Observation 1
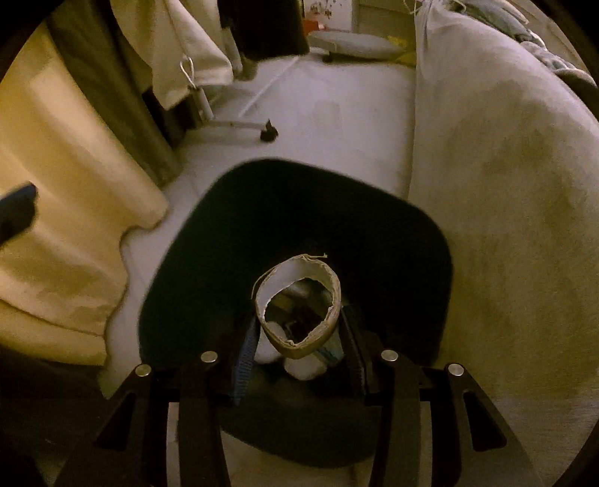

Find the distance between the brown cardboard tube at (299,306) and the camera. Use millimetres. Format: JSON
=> {"value_mm": 390}
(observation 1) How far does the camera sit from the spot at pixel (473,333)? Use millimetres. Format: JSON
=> {"value_mm": 100}
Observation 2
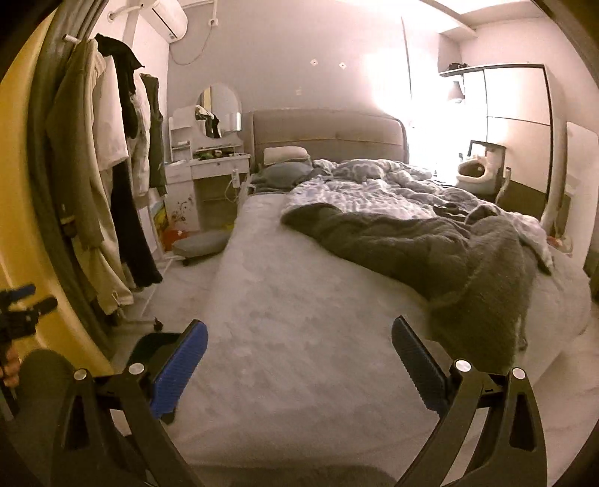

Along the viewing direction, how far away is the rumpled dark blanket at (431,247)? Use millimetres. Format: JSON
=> {"value_mm": 405}
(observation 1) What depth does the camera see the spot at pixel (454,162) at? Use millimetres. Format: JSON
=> {"value_mm": 201}
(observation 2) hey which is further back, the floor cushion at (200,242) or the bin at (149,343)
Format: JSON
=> {"value": "floor cushion"}
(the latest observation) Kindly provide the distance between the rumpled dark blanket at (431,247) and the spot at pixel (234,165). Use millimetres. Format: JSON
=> {"value_mm": 1641}
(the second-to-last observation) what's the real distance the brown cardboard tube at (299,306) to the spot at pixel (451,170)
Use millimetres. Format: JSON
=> {"value_mm": 311}
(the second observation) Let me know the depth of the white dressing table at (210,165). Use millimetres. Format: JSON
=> {"value_mm": 1641}
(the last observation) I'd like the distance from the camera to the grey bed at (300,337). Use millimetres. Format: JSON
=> {"value_mm": 350}
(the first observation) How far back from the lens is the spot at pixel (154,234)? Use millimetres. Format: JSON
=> {"value_mm": 520}
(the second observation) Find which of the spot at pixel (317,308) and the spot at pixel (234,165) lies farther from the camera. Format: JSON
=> {"value": "spot at pixel (234,165)"}
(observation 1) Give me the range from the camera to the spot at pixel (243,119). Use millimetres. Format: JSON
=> {"value_mm": 638}
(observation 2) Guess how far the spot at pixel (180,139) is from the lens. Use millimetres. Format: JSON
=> {"value_mm": 1695}
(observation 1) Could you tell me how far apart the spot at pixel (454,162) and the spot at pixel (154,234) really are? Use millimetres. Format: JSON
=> {"value_mm": 643}
